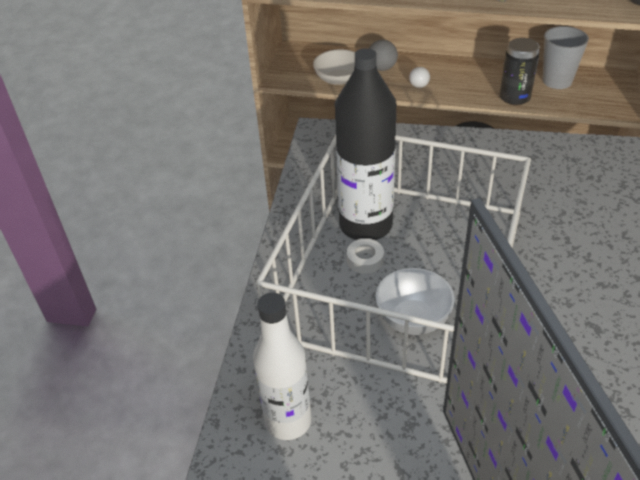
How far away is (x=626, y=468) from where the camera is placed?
1.388 feet

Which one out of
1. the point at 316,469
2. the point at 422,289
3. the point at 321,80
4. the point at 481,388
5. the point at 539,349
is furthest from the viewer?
the point at 321,80

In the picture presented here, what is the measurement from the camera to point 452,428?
0.772m

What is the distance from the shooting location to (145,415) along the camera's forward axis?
1.731 m

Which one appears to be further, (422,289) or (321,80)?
(321,80)

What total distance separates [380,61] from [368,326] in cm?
79.8

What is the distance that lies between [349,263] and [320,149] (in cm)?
30.3

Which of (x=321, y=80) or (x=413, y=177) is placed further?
(x=321, y=80)

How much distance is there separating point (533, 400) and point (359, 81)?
56.3 cm

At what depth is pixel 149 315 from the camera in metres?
1.953

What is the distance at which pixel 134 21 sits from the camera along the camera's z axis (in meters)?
3.145

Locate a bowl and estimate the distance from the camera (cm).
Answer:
[415,298], 105.8 cm

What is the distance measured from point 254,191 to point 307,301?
4.154 ft

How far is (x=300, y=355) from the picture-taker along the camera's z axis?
0.822 metres

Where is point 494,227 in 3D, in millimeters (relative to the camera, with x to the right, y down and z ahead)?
(134, -10, 553)

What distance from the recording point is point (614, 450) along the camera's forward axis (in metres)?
0.433

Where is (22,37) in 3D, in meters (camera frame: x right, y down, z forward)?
(-1.273, -0.866, 3.089)

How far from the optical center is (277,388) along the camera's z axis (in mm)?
830
